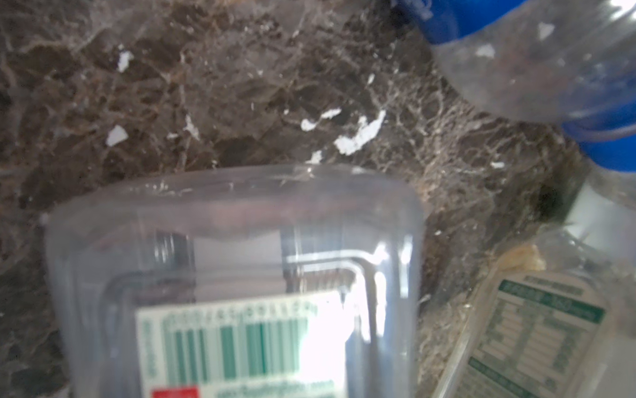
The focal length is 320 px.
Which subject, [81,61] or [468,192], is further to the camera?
[468,192]

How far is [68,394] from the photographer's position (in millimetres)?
84

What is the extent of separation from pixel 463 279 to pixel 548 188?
0.05 m

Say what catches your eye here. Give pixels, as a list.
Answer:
- small clear plastic bottle (234, 330)

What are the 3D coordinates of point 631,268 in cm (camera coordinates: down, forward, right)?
(1.9, 11.0, 8.8)

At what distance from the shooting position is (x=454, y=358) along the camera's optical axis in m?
0.13

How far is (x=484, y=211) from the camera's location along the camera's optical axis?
140 mm

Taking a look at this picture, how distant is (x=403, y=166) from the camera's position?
12.4cm

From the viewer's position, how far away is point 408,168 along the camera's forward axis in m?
0.12

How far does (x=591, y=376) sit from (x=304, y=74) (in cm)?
10.9

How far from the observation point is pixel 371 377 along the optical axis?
59 mm

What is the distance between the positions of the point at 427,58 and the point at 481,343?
96 millimetres

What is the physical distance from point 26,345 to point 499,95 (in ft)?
0.51

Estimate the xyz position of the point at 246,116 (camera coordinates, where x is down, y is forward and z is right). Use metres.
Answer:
(-0.024, 0.100, -0.024)

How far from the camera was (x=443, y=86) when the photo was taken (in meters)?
0.13

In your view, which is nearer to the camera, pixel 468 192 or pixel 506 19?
pixel 506 19

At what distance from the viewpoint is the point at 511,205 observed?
0.476 feet

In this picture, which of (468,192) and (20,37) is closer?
(20,37)
